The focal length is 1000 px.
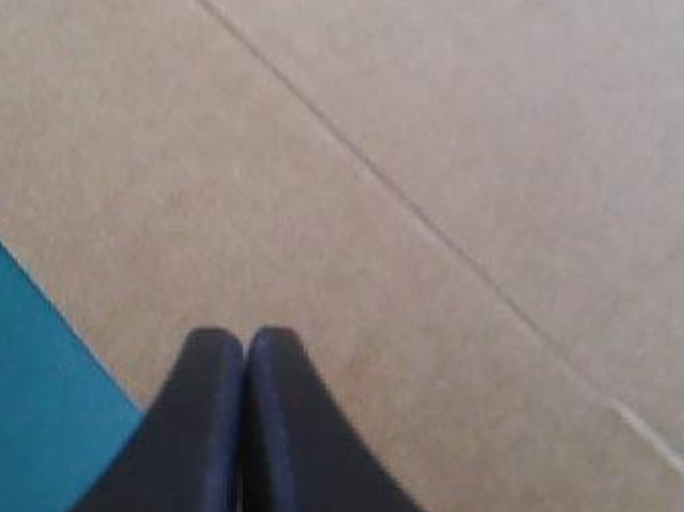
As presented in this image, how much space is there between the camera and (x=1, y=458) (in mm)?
285

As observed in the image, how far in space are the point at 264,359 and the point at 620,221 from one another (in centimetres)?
19.8

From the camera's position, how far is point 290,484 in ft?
0.286

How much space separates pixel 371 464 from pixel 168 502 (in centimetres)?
1.9

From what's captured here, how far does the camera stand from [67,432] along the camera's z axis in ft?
0.936

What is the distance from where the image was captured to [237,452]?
0.332 feet

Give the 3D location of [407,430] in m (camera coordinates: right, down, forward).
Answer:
(0.017, 0.045, 0.274)

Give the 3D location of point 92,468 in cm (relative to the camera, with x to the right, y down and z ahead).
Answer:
(-7.0, 5.9, 28.3)

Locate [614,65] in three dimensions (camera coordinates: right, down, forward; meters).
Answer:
(0.078, -0.055, 0.294)

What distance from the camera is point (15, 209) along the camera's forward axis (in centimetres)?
28.5

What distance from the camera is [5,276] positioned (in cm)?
29.1

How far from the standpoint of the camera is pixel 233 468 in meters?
0.097

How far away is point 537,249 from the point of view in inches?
11.25

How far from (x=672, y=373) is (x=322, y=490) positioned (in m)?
0.214

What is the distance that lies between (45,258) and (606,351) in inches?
6.15

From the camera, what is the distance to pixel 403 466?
0.273m
